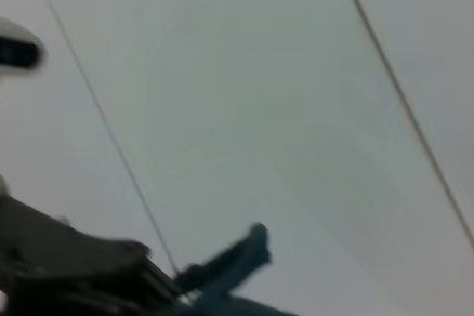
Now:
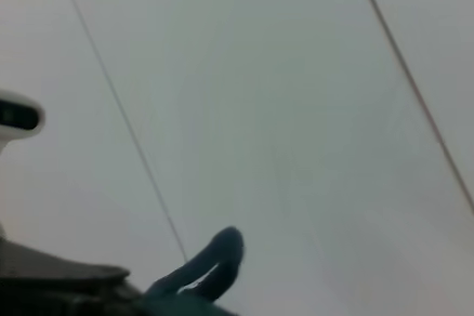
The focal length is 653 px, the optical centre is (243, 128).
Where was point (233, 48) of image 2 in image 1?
out of view
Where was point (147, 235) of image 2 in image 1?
[111, 191]
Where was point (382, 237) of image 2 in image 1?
[346, 189]
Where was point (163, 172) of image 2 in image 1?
[127, 127]
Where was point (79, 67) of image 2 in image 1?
[38, 19]
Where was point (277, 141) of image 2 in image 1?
[242, 94]
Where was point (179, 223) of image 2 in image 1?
[143, 178]
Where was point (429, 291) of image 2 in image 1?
[391, 241]
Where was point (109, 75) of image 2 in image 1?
[70, 27]
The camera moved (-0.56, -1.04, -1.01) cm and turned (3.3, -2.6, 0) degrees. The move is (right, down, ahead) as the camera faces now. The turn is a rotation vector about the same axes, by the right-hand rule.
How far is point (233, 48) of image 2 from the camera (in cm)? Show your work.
Same point in image 1: out of view, so can't triangulate
Depth by eye ≈ 68.1 cm
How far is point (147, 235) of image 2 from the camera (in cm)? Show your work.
Same point in image 1: (111, 191)
Lens distortion: small
Without the rotation = (111, 191) rotated by (-3.3, 2.6, 0) degrees = (141, 229)
Shift in x = 141 − 147 = -6 px, too small to triangulate
Depth by eye ≈ 85.0 cm
